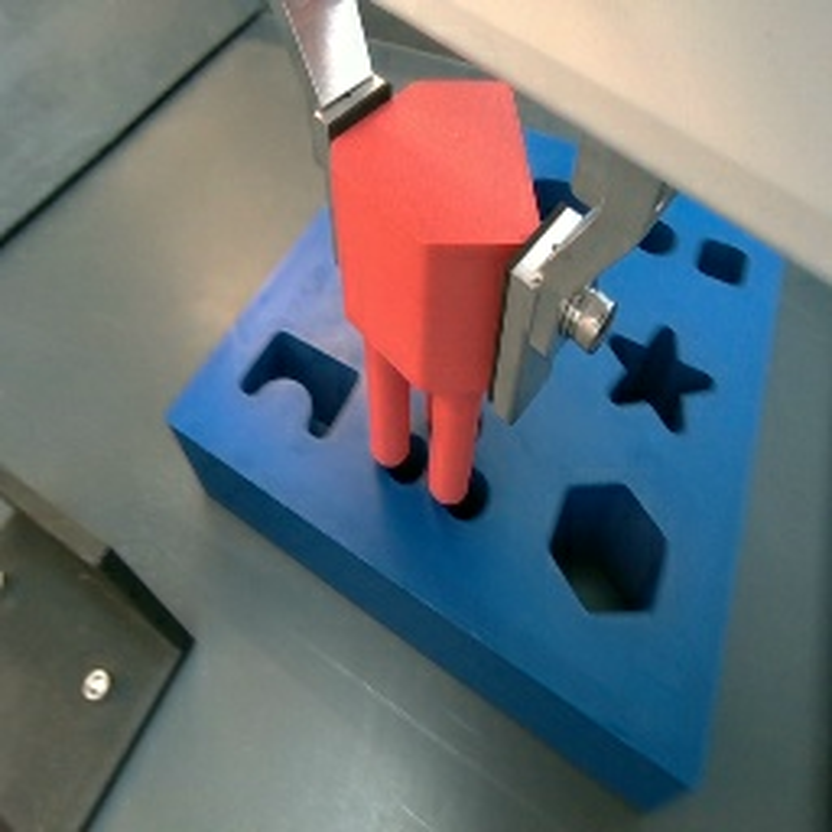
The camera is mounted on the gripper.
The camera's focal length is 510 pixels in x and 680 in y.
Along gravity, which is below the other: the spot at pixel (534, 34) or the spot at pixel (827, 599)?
spot at pixel (827, 599)
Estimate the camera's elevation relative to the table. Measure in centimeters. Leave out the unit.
23
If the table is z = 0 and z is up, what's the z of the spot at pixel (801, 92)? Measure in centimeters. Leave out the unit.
20
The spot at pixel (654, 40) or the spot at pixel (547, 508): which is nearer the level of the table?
spot at pixel (547, 508)
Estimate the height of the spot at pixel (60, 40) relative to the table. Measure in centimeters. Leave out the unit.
5
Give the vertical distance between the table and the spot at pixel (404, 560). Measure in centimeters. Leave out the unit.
5
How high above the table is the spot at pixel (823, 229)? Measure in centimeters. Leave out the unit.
19
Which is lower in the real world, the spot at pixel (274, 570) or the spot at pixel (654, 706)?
spot at pixel (274, 570)
